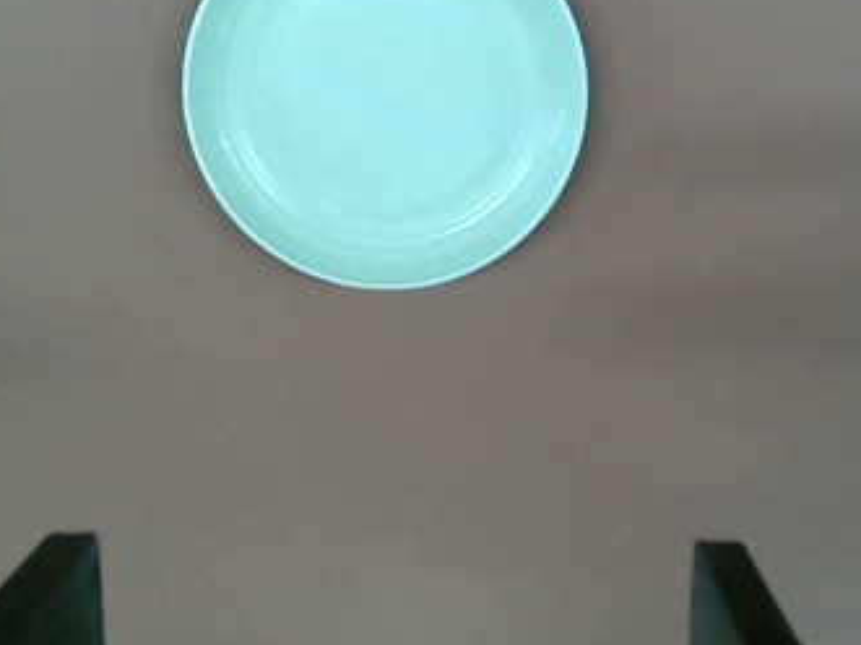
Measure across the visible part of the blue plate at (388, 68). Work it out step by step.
Physical span ≈ 19.8 cm
Opposite edges: (183, 89), (586, 89)
Span in pixels = 586 − 183 = 403 px
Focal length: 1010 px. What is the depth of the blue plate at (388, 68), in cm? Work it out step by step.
Depth = focal length × physical span / span in pixels = 1010 × 19.8 / 403 = 49.6 cm
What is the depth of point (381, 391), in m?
0.56
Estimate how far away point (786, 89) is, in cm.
51.9
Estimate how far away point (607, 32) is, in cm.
51.1
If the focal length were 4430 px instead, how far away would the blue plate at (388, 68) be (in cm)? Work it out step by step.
Depth = focal length × physical span / span in pixels = 4430 × 19.8 / 403 = 217.7 cm
